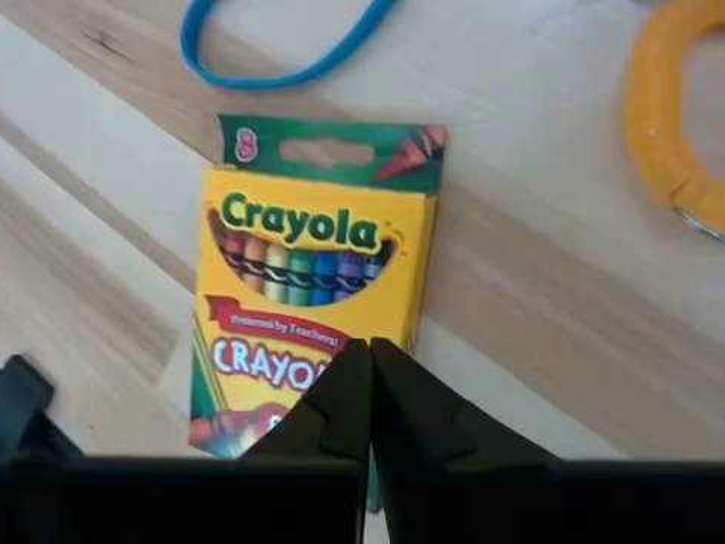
Please estimate how far the surface at (278, 431) lies from the crayon box near (275, 363). I need it in mm. Digits only. -> 87
What's the depth to the crayon box near (275, 363) in mm? Digits only. -> 149
Could you estimate how far the surface at (275, 345) is from the camera in mm? Digits only. -> 148
What's the z-distance of the surface at (379, 154) from the camera in mm? Digits only. -> 139
what is distance of the surface at (574, 272) to the camera
I need it in mm. Digits only. -> 128
depth from camera for the surface at (280, 136)
I need it in mm. Digits only. -> 148
Can you tell if the surface at (278, 431) is closer to the camera than the surface at (290, 286)? Yes or no? -> yes
Based on this photo, what's the distance between the surface at (379, 154) and the surface at (574, 272) in mm? Digits only. -> 60
